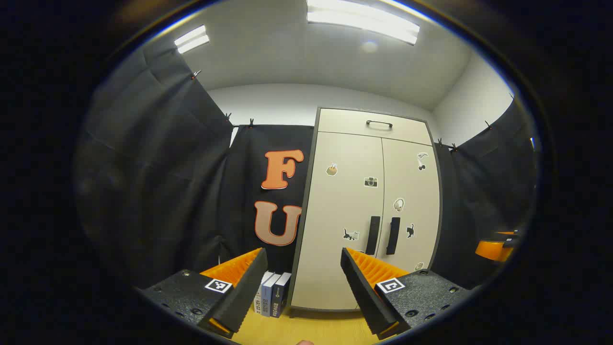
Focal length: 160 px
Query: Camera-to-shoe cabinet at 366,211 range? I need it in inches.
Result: 18.5in or so.
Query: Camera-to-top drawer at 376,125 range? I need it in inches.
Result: 22.5in or so.
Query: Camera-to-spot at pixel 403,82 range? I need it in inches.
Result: 58.2in or so.
